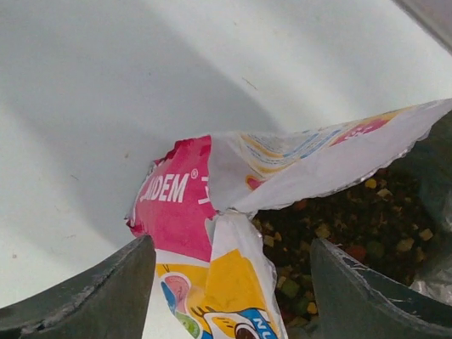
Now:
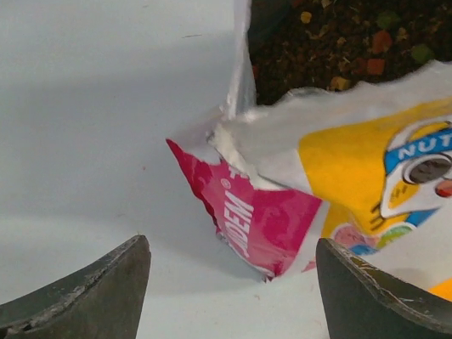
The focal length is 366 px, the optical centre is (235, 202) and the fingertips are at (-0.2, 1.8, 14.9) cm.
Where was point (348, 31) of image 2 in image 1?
[351, 227]
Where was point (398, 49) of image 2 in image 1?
[367, 267]
